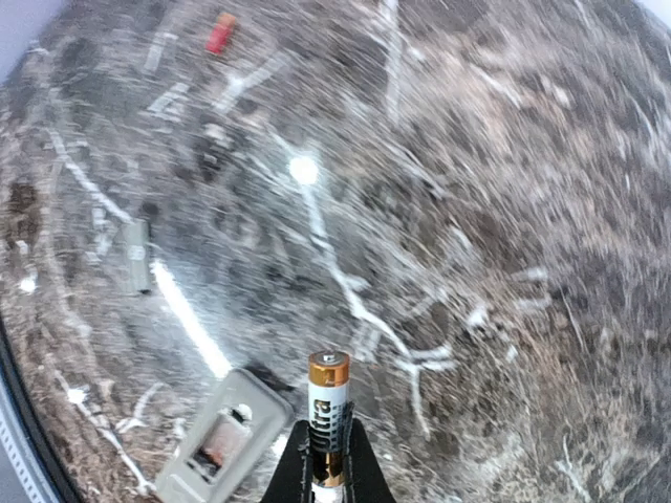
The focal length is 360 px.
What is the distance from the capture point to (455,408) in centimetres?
18.7

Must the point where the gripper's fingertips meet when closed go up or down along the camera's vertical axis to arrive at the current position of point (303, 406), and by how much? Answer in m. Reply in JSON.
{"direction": "down", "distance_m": 0.043}

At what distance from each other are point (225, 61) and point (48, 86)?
0.29 m

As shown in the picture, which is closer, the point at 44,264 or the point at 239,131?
the point at 239,131

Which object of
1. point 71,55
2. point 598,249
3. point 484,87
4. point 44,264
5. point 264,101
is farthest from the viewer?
point 71,55

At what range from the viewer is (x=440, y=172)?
210 millimetres

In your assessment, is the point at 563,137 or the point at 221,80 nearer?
the point at 563,137

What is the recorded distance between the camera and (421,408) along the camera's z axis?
192mm

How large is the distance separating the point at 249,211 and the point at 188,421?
156 millimetres

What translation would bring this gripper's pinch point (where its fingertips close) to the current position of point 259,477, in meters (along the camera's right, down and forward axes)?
(-0.045, 0.099, 0.113)

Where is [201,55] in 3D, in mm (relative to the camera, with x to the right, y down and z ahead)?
(-109, -174, 271)

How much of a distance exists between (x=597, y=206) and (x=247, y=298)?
234 millimetres

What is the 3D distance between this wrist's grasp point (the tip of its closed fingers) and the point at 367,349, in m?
0.11

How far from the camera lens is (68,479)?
0.24m

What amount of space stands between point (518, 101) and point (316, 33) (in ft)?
0.53

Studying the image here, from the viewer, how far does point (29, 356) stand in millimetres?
275

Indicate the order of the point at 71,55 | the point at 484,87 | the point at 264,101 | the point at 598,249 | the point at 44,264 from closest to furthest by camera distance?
the point at 598,249
the point at 484,87
the point at 264,101
the point at 44,264
the point at 71,55

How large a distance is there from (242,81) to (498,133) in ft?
0.63

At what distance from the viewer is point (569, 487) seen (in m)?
0.16

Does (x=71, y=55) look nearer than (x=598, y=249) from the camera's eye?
No

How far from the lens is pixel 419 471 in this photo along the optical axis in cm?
18.5

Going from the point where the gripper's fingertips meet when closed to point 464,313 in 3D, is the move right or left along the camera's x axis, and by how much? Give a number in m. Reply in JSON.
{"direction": "right", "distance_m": 0.080}

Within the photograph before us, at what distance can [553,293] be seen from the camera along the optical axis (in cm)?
18.3

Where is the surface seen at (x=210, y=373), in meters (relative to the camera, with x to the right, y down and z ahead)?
(-0.078, 0.082, 0.225)

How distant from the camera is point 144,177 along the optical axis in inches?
10.36

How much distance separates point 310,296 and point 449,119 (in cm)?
14.3

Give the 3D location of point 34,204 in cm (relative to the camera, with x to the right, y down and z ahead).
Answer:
(-32.0, -5.3, 30.3)
